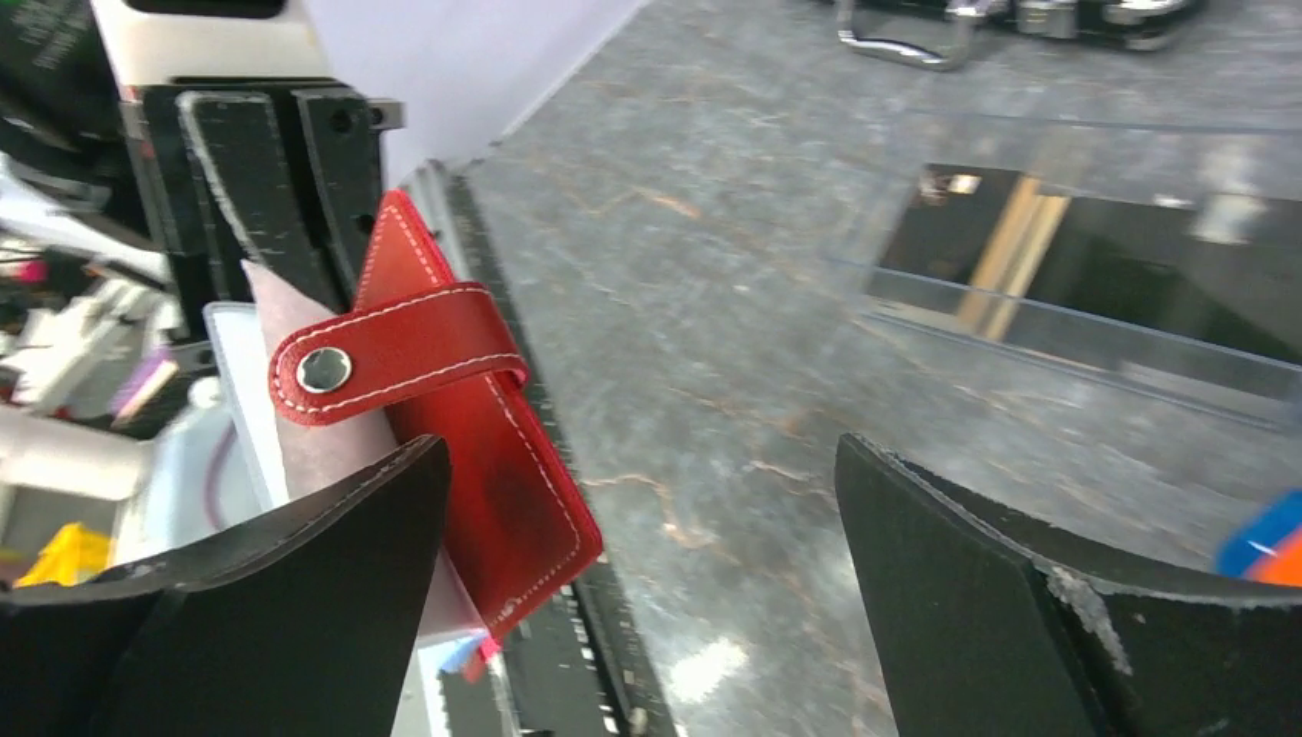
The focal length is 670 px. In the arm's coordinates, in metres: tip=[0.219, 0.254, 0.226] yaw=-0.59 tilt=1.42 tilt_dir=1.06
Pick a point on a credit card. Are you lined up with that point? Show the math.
Credit card: at (1006, 246)
Spot straight below the gripper: (878, 603)
Offset right in the picture ≈ 0.097 m
Offset up in the picture ≈ 0.159 m
Picture right, in the arm's axes = (cos(yaw), sin(yaw)) = (cos(-0.59), sin(-0.59)) = (0.831, -0.556)
Picture up, in the arm's axes = (-sin(yaw), cos(yaw)) = (0.556, 0.831)
Move = offset right × picture right + offset up × picture up = 0.097 × (0.831, -0.556) + 0.159 × (0.556, 0.831) = (0.169, 0.078) m
Target = tip + move = (0.219, 0.254) + (0.169, 0.078) = (0.388, 0.332) m
Distance to move = √(0.169² + 0.078²) = 0.186 m
Lined up (within 0.02 m)? 0.186 ≥ 0.02, so no
